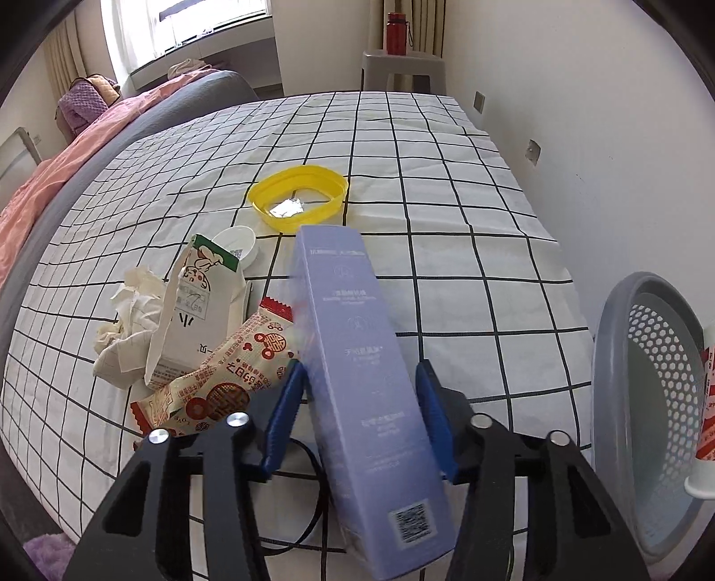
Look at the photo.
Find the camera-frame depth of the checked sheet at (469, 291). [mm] 162 mm
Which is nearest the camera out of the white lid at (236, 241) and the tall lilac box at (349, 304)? the tall lilac box
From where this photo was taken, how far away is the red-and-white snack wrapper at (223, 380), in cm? 10.6 cm
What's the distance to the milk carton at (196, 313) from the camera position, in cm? 12.3 cm
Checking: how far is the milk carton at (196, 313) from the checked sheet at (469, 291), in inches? 6.2 in
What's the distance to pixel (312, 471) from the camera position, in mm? 113 mm
